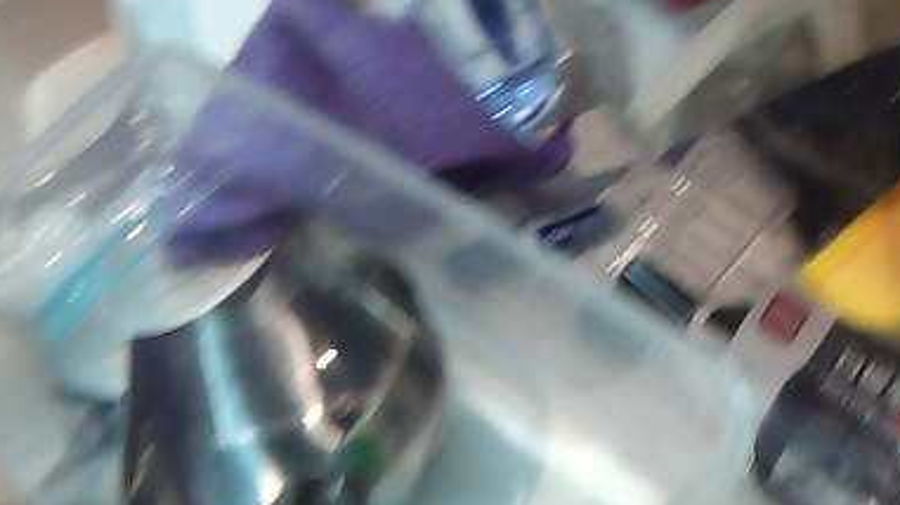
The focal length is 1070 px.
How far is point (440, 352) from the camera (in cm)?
33.9
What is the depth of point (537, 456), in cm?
35.2
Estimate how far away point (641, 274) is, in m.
0.352
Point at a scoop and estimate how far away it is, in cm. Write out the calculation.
Position in the image: (291, 402)
Edges: (126, 495), (412, 481)
Size in pixels = sqrt((412 - 126)**2 + (495 - 481)**2) = 286 px
Physical size ~ 8.5 cm
Depth = focal length * physical size / size in pixels = 1070 * 8.5 / 286 = 31.8 cm
